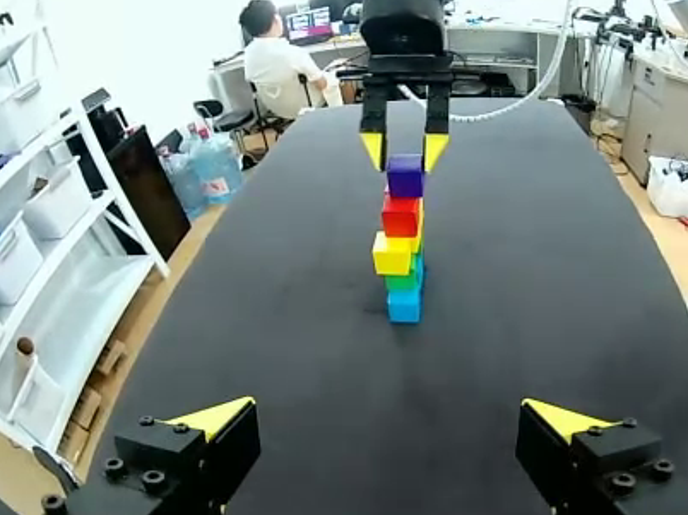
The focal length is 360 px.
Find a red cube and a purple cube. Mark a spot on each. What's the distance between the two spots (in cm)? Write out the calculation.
Red cube: at (401, 209), depth ≈ 32.6 cm
Purple cube: at (406, 166), depth ≈ 31.3 cm
Difference across the image ≈ 3.7 cm
Depth difference = 32.6 − 31.3 = 1.3 cm
Distance = √(difference across the image² + depth difference²) = √(3.7² + 1.3²) = 3.9 cm
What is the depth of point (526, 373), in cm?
31.4
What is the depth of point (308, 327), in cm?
38.6
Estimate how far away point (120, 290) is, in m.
1.398
